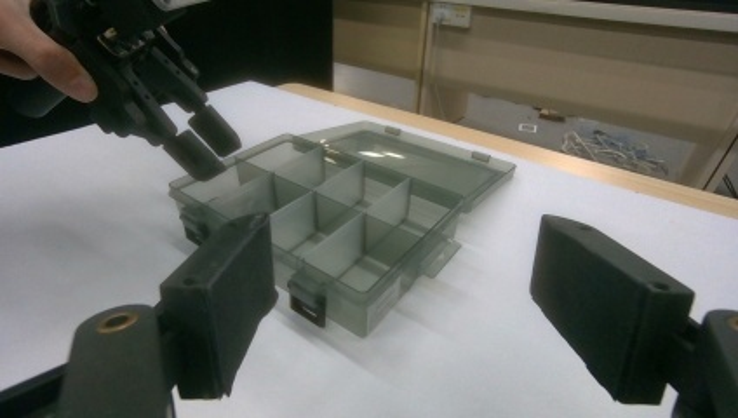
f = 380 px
[request] How far does pixel (556, 134) sit from pixel (429, 33)?
[A] 6.5 inches [B] 11.9 inches [C] 39.9 inches [D] 21.8 inches
[reply] C
[request] how far away is pixel (368, 363) from pixel (80, 283)
[A] 8.3 inches [B] 3.9 inches
[reply] A
[request] If you measured from the camera, would pixel (556, 134) or pixel (282, 77) be closer?
[A] pixel (556, 134) [B] pixel (282, 77)
[reply] B
[request] Which one is more in the foreground, pixel (429, 33) or pixel (161, 56)?
[A] pixel (161, 56) [B] pixel (429, 33)
[reply] A
[request] Depth check: is pixel (80, 283) in front of pixel (368, 363) from the camera's point of view?
[A] Yes [B] No
[reply] B
[request] distance from camera to pixel (489, 324)?
[A] 5.0 inches [B] 9.5 inches
[reply] B
